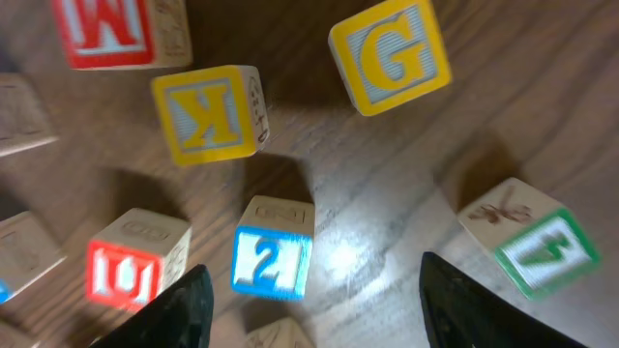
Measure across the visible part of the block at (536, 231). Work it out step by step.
True size ≈ 3.0 cm
Edges: (499, 264), (564, 207)
Size in the image = sqrt((564 - 499)^2 + (264 - 207)^2) = 86 px
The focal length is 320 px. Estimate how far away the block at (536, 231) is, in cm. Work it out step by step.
Distance = focal length * true size / size in the image = 320 * 3.0 / 86 = 11.2 cm
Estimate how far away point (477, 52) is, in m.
0.124
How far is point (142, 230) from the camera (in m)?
0.136
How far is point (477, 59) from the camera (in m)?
0.124
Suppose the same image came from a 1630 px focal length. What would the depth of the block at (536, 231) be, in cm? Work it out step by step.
Distance = focal length * true size / size in the image = 1630 * 3.0 / 86 = 56.9 cm
